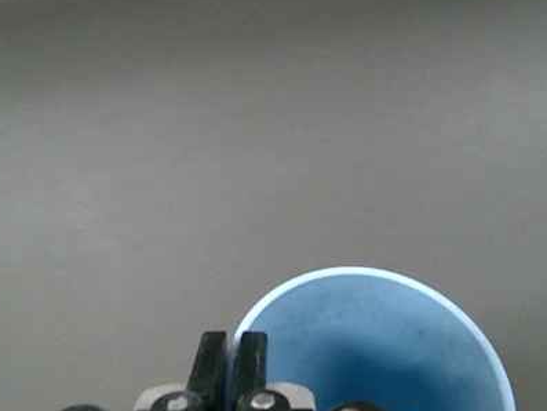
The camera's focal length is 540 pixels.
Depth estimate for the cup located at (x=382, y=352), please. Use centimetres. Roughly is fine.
It's 18 centimetres away.
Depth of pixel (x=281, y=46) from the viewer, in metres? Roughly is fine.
The camera is 0.45 metres from pixel (x=281, y=46).
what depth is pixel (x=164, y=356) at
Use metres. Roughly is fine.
0.42 metres or so.
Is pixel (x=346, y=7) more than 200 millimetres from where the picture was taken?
yes
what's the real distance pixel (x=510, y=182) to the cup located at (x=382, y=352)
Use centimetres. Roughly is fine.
Best guess: 31 centimetres.
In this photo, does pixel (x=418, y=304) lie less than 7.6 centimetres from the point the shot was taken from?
no
